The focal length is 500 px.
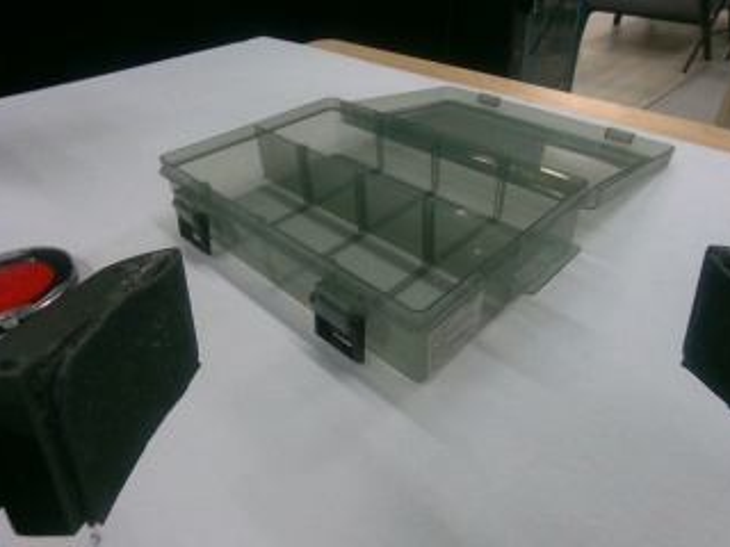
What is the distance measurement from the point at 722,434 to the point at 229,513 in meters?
0.17

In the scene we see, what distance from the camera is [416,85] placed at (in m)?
0.50

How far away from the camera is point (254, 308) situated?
24.4 centimetres

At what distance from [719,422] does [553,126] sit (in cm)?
26.5

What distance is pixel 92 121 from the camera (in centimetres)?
45.7

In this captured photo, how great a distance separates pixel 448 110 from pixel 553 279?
0.23 m

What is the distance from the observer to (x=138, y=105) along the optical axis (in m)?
0.49

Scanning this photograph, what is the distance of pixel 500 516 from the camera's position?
0.15 metres

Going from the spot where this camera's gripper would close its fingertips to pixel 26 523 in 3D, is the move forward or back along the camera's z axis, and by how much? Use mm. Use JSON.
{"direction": "back", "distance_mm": 50}

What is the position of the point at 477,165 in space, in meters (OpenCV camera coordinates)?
(0.066, -0.063, 0.286)

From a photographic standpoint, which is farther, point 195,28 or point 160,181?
point 195,28

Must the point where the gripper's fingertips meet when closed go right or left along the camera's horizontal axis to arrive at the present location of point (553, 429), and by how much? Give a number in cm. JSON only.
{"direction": "right", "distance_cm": 5.2}

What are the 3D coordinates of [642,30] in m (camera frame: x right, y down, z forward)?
(1.946, -1.709, 3.319)

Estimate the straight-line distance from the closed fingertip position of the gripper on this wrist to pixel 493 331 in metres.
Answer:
0.12

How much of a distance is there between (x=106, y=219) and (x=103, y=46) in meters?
0.64

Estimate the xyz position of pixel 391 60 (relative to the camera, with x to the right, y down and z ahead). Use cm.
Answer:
(3.3, -26.5, 61.3)

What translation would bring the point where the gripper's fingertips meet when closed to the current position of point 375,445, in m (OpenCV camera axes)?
(-0.014, 0.056, 0.068)

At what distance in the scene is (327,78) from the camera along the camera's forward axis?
1.742 ft

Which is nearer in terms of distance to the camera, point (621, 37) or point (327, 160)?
point (327, 160)

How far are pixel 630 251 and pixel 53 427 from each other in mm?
269

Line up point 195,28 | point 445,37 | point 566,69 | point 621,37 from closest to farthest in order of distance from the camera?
point 195,28 < point 445,37 < point 566,69 < point 621,37

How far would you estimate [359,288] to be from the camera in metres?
0.19

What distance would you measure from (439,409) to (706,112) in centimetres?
257.1

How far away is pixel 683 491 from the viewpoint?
15.5 centimetres

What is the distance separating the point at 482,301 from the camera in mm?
201

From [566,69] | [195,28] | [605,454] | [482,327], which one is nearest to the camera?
[605,454]

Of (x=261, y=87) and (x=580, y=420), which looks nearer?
(x=580, y=420)
